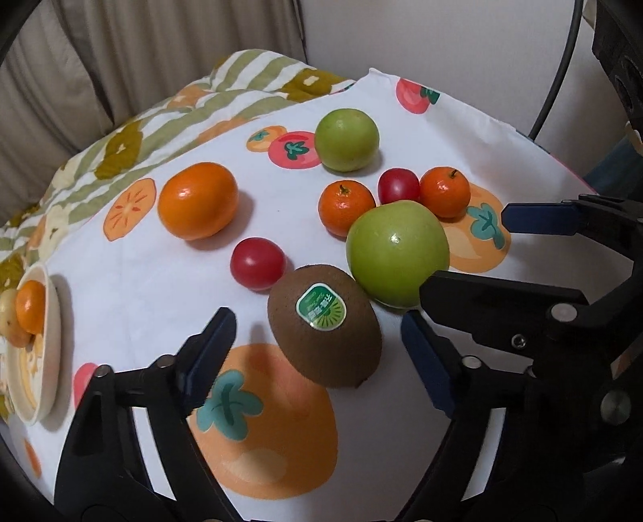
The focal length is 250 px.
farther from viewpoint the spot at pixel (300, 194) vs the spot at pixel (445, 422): The spot at pixel (300, 194).
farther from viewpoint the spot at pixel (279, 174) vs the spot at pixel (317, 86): The spot at pixel (317, 86).
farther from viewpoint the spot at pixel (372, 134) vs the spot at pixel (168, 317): The spot at pixel (372, 134).
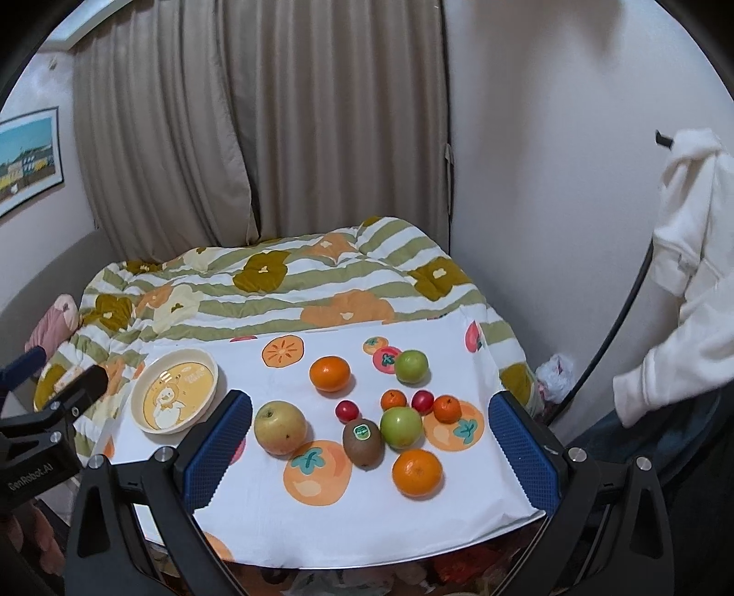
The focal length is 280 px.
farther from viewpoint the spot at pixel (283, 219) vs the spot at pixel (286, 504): The spot at pixel (283, 219).
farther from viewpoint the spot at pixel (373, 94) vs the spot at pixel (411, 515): The spot at pixel (373, 94).
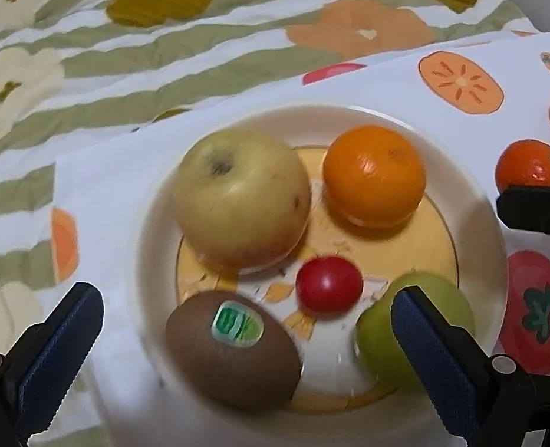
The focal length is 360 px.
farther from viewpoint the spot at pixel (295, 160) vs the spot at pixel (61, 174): The spot at pixel (61, 174).
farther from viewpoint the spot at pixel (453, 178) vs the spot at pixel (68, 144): The spot at pixel (68, 144).
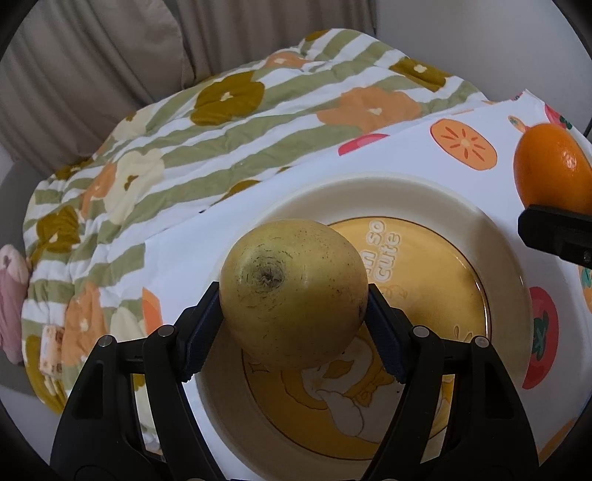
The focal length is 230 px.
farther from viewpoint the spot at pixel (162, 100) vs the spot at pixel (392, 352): The spot at pixel (162, 100).
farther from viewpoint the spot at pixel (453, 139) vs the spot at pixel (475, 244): The spot at pixel (453, 139).
